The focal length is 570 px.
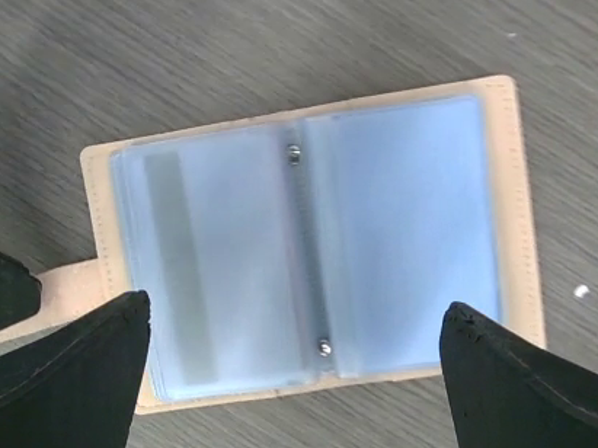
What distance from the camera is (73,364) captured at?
0.330 feet

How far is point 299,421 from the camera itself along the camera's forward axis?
218 millimetres

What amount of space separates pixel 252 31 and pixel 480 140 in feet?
0.294

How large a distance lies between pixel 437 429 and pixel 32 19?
216 millimetres

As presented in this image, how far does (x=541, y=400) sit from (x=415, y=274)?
0.116 meters

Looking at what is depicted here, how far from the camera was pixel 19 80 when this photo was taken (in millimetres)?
213

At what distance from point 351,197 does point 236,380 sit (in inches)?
3.12

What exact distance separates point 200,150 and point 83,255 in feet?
0.204

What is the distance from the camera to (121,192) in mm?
209

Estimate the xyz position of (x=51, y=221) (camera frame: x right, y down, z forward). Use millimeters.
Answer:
(-94, -1, 217)

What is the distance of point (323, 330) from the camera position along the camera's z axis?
0.206 meters

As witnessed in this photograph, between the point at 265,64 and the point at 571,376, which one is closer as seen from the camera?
the point at 571,376

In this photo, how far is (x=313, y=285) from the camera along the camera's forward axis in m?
0.204

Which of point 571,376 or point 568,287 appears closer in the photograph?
point 571,376

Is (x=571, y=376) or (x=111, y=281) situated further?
(x=111, y=281)

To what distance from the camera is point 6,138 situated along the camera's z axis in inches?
8.48

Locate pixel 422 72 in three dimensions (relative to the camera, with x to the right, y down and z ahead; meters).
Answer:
(0.044, -0.054, 0.204)

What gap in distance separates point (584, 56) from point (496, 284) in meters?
0.086

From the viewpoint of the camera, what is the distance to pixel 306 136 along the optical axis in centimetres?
20.2

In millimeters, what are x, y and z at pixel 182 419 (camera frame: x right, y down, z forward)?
(-46, 77, 221)

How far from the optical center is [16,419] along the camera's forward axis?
3.19 inches
